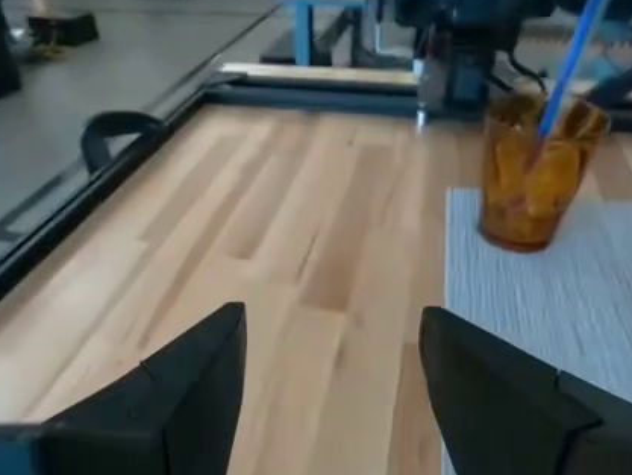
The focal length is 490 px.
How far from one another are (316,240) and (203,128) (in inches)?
11.67

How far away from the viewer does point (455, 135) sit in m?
0.615

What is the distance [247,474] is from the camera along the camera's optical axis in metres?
0.275

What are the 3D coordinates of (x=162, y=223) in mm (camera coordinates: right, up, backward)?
(-152, 13, -481)

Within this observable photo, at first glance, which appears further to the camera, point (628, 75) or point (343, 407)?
point (628, 75)

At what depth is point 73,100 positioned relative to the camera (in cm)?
302.8

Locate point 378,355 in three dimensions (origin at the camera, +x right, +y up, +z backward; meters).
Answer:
(0.043, -0.082, -0.341)

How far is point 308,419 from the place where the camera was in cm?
30.2

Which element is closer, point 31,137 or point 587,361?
point 587,361

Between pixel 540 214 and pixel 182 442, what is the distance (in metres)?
0.400

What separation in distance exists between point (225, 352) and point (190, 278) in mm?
347

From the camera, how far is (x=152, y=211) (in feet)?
1.641

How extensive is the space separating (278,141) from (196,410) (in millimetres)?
569

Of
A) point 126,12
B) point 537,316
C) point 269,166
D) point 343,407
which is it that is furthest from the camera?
point 126,12

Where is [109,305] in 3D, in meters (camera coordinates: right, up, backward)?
(-0.167, -0.055, -0.390)

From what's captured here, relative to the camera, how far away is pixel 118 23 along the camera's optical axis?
4428 mm

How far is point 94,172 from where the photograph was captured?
536 mm

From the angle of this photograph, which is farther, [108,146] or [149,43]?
[149,43]

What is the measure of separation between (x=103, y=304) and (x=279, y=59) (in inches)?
65.75

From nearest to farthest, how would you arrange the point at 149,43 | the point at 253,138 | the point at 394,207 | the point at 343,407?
the point at 343,407
the point at 394,207
the point at 253,138
the point at 149,43

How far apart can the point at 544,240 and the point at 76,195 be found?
0.454 meters

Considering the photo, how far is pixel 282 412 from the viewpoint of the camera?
30.7 centimetres

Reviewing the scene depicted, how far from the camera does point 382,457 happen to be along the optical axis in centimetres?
28.1
